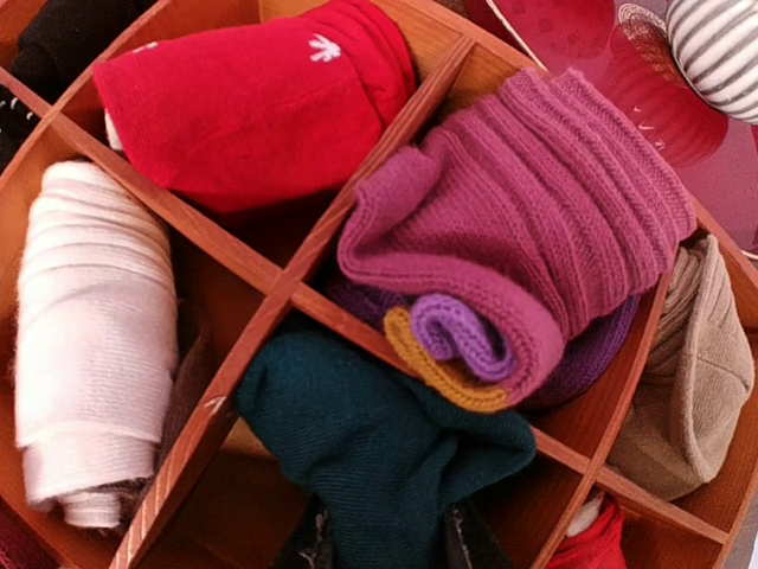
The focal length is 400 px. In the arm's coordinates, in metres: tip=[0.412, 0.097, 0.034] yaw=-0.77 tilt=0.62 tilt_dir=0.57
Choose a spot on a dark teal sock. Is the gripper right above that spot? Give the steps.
Dark teal sock: at (379, 438)
Where the gripper would land: (391, 498)
Error right in the picture ≈ -0.005 m
Error up in the picture ≈ 0.021 m
Picture right, in the arm's axes = (cos(yaw), sin(yaw)) = (cos(-0.77), sin(-0.77)) = (0.718, -0.696)
Picture up, in the arm's axes = (-sin(yaw), cos(yaw)) = (0.696, 0.718)
Move = error right × picture right + error up × picture up = -0.005 × (0.718, -0.696) + 0.021 × (0.696, 0.718) = (0.011, 0.019) m
Goal = tip + move = (0.412, 0.097) + (0.011, 0.019) = (0.423, 0.116) m
Distance to move = √(0.011² + 0.019²) = 0.022 m
Lined up (within 0.02 m)? 0.022 ≥ 0.02, so no
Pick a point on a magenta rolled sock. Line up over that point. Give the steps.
Magenta rolled sock: at (533, 224)
Where the gripper would land: (391, 498)
Error right in the picture ≈ 0.027 m
Error up in the picture ≈ 0.063 m
Picture right, in the arm's axes = (cos(yaw), sin(yaw)) = (cos(-0.77), sin(-0.77)) = (0.718, -0.696)
Picture up, in the arm's axes = (-sin(yaw), cos(yaw)) = (0.696, 0.718)
Move = error right × picture right + error up × picture up = 0.027 × (0.718, -0.696) + 0.063 × (0.696, 0.718) = (0.063, 0.026) m
Goal = tip + move = (0.412, 0.097) + (0.063, 0.026) = (0.475, 0.123) m
Distance to move = √(0.063² + 0.026²) = 0.068 m
Lined up before moving (within 0.02 m)? 0.068 ≥ 0.02, so no
